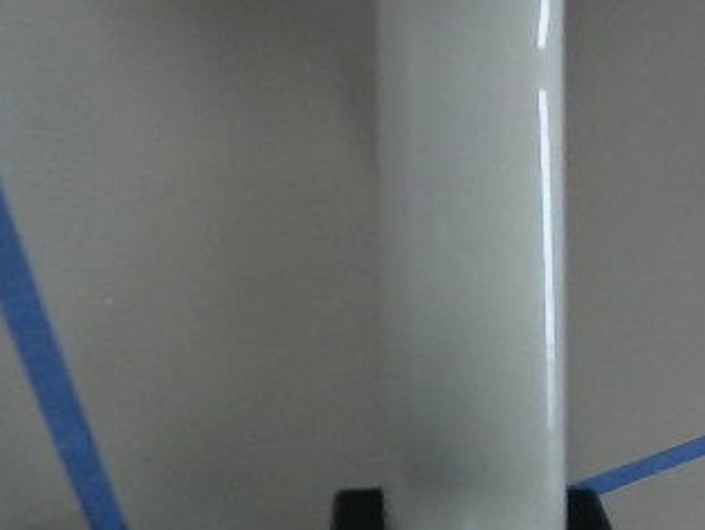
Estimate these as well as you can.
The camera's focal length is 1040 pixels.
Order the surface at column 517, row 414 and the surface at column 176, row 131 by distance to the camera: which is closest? the surface at column 517, row 414
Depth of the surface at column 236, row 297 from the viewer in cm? 28.2 cm
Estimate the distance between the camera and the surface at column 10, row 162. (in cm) 24.4 cm
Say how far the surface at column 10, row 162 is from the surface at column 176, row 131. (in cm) 3.9 cm
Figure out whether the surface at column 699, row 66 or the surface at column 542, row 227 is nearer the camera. the surface at column 542, row 227
